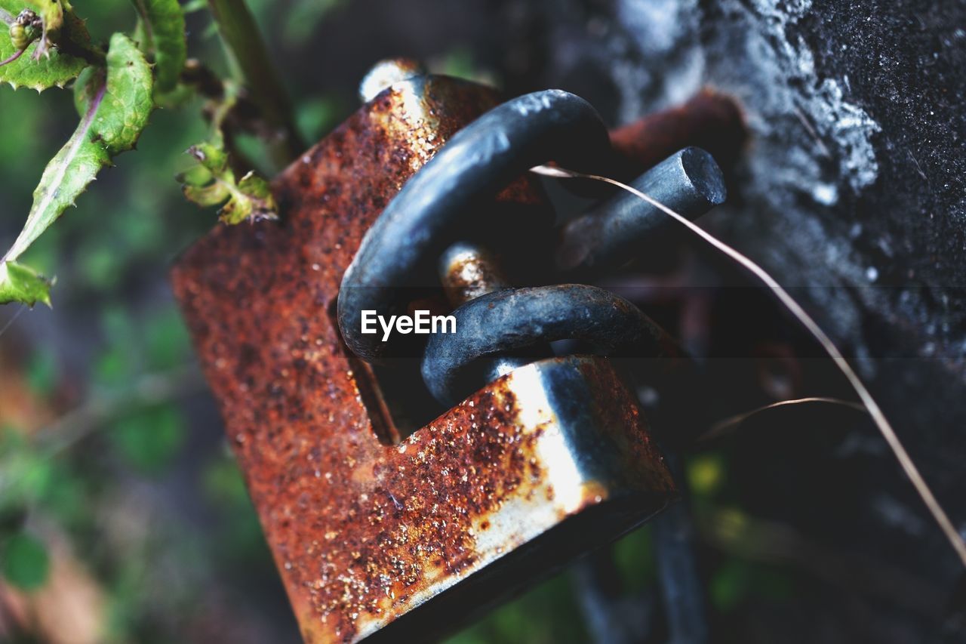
Question: distance from camera to the spot at (x=522, y=460)?
1. 34 inches
2. 4 inches
3. 9 inches
4. 17 inches
Answer: 2

Question: What's the camera's distance to the rusty padlock?
1. 5 inches
2. 10 inches
Answer: 1

Question: In terms of depth, which comes first from the camera: the dark metal rod at (x=459, y=196) or the spot at (x=536, y=267)?
1. the spot at (x=536, y=267)
2. the dark metal rod at (x=459, y=196)
Answer: 2

Question: At what distance from the camera does the spot at (x=630, y=186) appear?
1. 2 inches
2. 5 inches
3. 9 inches
4. 3 inches
Answer: 2

Question: Could you work out the distance between the dark metal rod at (x=459, y=196) and the rusty padlock at (x=343, y=430)?
1. 2 inches
2. 1 inch
Answer: 1

